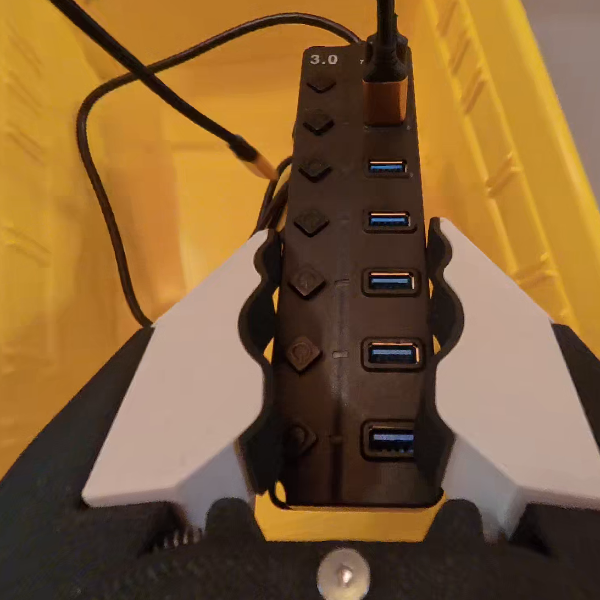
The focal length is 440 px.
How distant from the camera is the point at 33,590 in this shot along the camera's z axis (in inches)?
2.31

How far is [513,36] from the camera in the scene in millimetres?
162

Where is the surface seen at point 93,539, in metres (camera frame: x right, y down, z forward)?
(-0.026, 0.031, 0.063)

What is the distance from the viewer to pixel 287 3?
0.777 feet

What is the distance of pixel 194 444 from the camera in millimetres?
73

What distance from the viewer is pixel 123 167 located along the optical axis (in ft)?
0.848

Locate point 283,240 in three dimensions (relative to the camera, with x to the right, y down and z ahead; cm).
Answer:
(-0.4, -1.9, 14.1)

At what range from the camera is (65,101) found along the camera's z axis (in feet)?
0.750

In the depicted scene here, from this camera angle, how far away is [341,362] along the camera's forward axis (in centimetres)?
12.0

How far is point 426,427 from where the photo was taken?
0.248ft

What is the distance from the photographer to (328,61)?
0.551 feet
